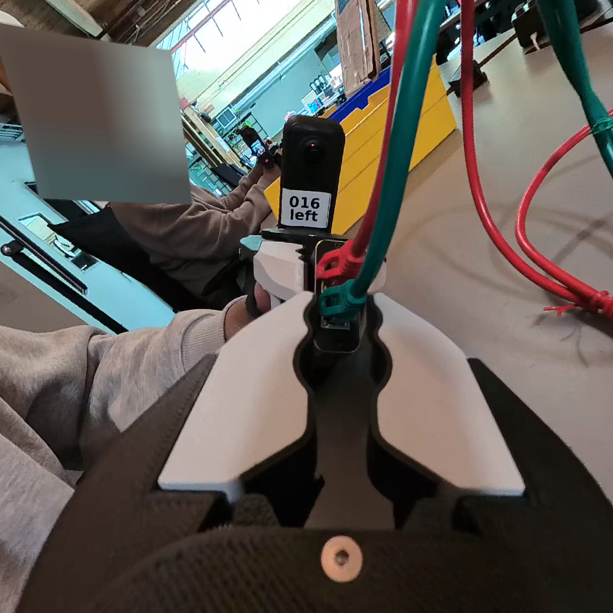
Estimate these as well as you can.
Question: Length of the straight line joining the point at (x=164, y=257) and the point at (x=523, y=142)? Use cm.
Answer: 107 cm

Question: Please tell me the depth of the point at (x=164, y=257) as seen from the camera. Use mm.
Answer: 1184 mm

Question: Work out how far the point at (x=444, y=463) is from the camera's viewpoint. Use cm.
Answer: 6 cm

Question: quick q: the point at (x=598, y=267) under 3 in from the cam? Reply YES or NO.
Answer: NO

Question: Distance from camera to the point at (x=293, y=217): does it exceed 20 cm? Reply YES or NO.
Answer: YES

